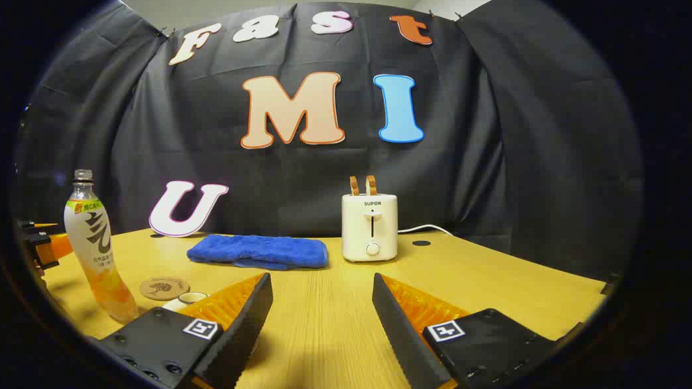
Input: What's the distance to point [342, 223] from the camera position?
1) 487 mm
2) 194 mm
3) 307 mm
Output: 1
Input: How far does the folded blue towel @ [260, 250] lie from the point of view of this shot?
1) 815 mm
2) 1563 mm
3) 425 mm
Output: 3
Input: How far is the white toaster @ [371, 225] from me, looking through this camera?
1) 1331 mm
2) 454 mm
3) 777 mm
Output: 2
Input: Relative to the camera, is point [320, 324] nearer than point [295, 143]?
1) No
2) Yes
Output: 2
Input: Of point [356, 262] and point [230, 105], which lies nearer to the camera?
1) point [230, 105]
2) point [356, 262]
Output: 2
Input: what is distance of point [163, 107] to the camera
1) 668 mm
2) 1062 mm
Output: 1
